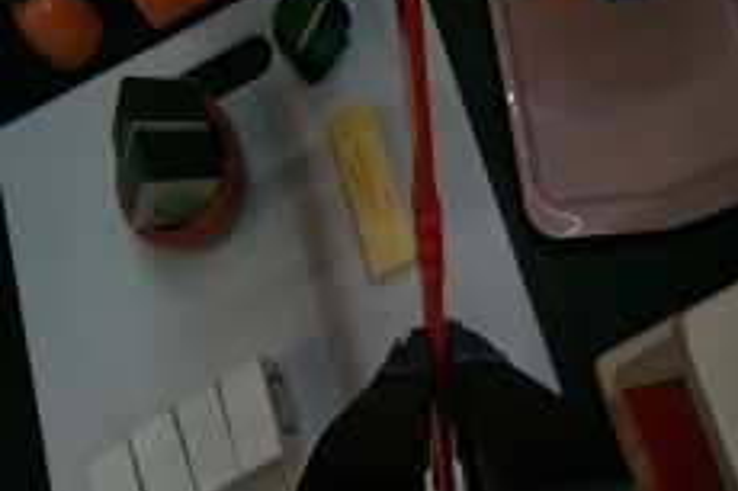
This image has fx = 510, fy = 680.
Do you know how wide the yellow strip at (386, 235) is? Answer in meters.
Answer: Approx. 0.026 meters
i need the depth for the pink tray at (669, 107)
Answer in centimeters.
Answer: Approx. 27.9 centimeters
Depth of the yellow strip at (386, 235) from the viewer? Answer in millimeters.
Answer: Approx. 271 millimeters
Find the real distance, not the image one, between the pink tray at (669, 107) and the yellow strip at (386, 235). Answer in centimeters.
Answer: Approx. 16.6 centimeters
